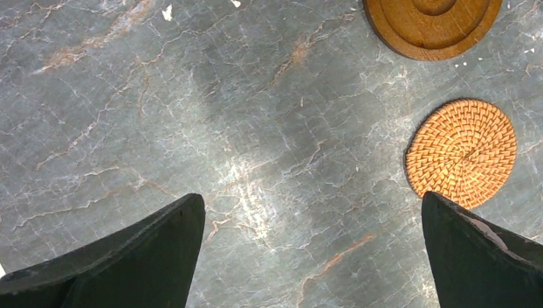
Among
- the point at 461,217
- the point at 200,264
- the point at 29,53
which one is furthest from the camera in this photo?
the point at 200,264

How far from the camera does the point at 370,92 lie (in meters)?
0.29

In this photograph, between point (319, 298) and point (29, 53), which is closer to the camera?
point (29, 53)

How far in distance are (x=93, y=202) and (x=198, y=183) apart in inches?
3.16

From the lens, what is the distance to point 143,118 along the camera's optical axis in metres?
0.29

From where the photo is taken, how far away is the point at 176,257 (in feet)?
0.40

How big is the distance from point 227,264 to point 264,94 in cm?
14.6

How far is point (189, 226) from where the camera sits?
0.442 ft

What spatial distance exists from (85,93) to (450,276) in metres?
0.27

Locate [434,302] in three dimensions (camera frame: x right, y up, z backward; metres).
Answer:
(0.157, -0.143, -0.347)

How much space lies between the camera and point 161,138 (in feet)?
0.97

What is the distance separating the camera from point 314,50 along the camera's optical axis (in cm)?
28.3

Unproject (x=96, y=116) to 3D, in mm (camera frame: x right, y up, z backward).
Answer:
(-126, 27, -290)

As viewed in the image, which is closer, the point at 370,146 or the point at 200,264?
the point at 370,146

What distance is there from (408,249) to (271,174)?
0.476ft

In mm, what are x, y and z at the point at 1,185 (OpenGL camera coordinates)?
(-197, -23, -301)

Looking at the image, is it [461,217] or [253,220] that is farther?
[253,220]

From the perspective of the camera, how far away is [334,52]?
28.3 cm

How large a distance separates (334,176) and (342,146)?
2.6 cm

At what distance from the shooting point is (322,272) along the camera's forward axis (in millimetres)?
333

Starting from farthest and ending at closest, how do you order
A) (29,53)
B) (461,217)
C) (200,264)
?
1. (200,264)
2. (29,53)
3. (461,217)

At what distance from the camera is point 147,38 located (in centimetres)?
27.7

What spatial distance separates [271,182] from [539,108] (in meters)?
0.24
